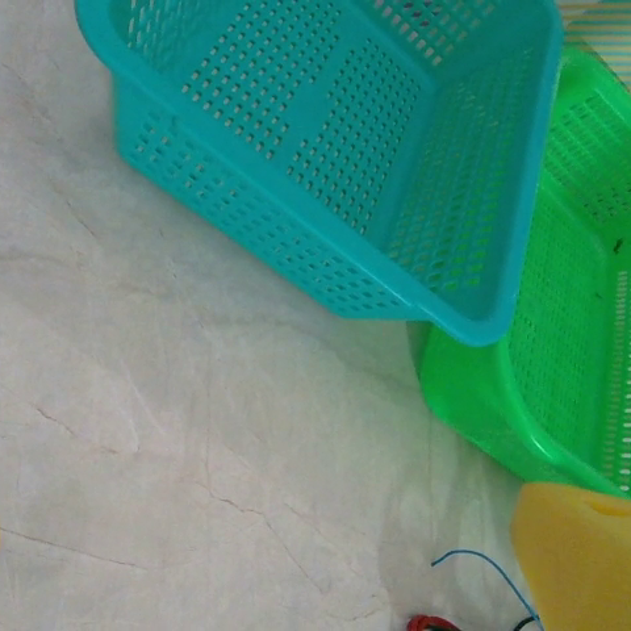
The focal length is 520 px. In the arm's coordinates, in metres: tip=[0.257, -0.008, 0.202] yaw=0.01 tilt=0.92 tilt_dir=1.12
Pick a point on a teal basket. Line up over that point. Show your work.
Teal basket: pixel (362, 145)
Going straight down, the gripper lands at: (54, 505)
Gap right in the image ≈ 0.199 m
Gap up in the image ≈ 0.268 m
Image right, in the arm's axes = (cos(yaw), sin(yaw)) = (cos(0.01), sin(0.01)) = (1.000, 0.010)
Image up, in the arm's axes = (-sin(yaw), cos(yaw)) = (-0.010, 1.000)
Move = gap right × image right + gap up × image up = 0.199 × (1.000, 0.010) + 0.268 × (-0.010, 1.000) = (0.196, 0.270) m
Target = tip + move = (0.257, -0.008) + (0.196, 0.270) = (0.453, 0.262) m
Length of the move = √(0.196² + 0.270²) = 0.334 m
Lined up before moving (within 0.02 m)? 0.334 ≥ 0.02, so no
